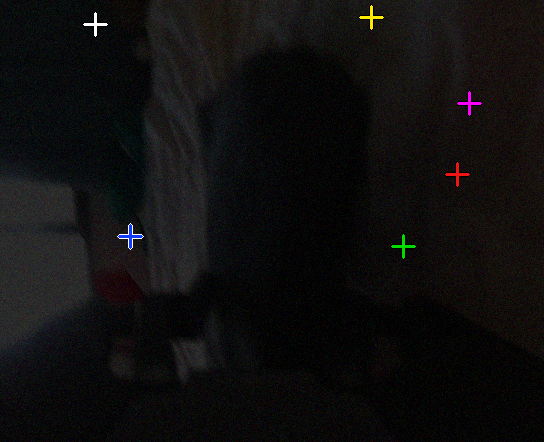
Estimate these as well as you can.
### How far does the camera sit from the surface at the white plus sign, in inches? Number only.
56.0

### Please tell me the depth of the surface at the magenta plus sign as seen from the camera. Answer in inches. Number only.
4.0

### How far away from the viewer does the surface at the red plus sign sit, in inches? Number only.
4.5

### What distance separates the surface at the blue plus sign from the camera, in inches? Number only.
71.5

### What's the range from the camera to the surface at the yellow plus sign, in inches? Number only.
5.5

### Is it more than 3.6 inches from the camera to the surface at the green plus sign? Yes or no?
yes

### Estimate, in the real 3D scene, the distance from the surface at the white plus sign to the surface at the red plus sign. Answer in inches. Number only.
78.2

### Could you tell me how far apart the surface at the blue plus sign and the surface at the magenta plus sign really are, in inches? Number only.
76.3

